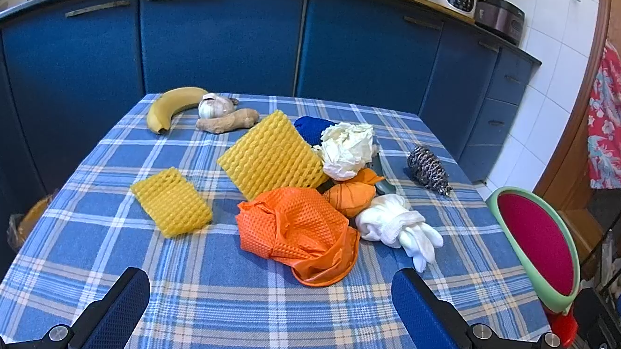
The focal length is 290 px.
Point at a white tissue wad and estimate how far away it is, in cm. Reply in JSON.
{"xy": [346, 144], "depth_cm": 26.3}
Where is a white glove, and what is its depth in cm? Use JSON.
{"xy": [387, 222], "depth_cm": 24.4}
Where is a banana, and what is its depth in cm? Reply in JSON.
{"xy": [185, 98], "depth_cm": 44.2}
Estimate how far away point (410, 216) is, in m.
0.239
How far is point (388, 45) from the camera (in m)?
0.697
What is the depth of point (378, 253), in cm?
25.3
